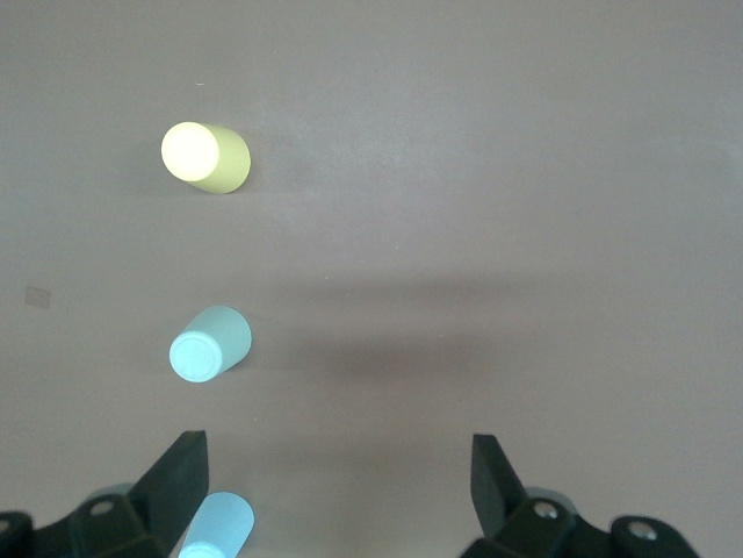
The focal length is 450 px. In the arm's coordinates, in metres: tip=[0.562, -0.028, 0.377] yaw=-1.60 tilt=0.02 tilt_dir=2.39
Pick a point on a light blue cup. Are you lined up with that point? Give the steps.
Light blue cup: pixel (215, 342)
Spot straight below the gripper: (365, 290)
Gap right in the picture ≈ -0.156 m
Gap up in the picture ≈ -0.042 m
Picture right, in the arm's axes = (cos(yaw), sin(yaw)) = (cos(-1.60), sin(-1.60)) = (-0.029, -1.000)
Picture up, in the arm's axes = (-sin(yaw), cos(yaw)) = (1.000, -0.029)
Move = gap right × picture right + gap up × picture up = -0.156 × (-0.029, -1.000) + (-0.042) × (1.000, -0.029) = (-0.037, 0.157) m
Goal = tip + move = (0.562, -0.028) + (-0.037, 0.157) = (0.525, 0.129) m
Distance to move = √((-0.037)² + 0.157²) = 0.161 m
Lined up (within 0.02 m)? 0.161 ≥ 0.02, so no
